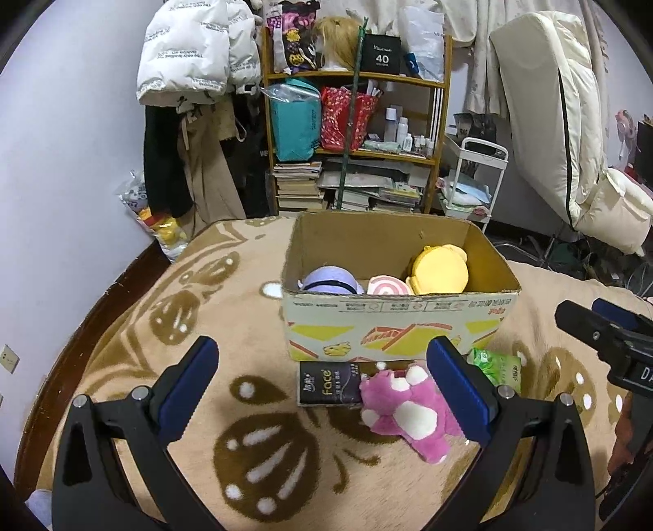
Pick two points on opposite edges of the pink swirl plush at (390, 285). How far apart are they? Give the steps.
Actual size ≈ 4.7 cm
Opposite edges: (367, 285), (407, 285)
Apparent size = 407 − 367 = 40 px
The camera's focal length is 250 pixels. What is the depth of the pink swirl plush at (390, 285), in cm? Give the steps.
Depth = focal length × actual size / apparent size = 250 × 4.7 / 40 = 29.4 cm
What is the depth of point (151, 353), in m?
0.281
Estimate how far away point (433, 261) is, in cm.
31.0
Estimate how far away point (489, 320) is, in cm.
22.1
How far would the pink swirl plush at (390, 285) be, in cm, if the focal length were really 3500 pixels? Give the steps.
Depth = focal length × actual size / apparent size = 3500 × 4.7 / 40 = 411.2 cm
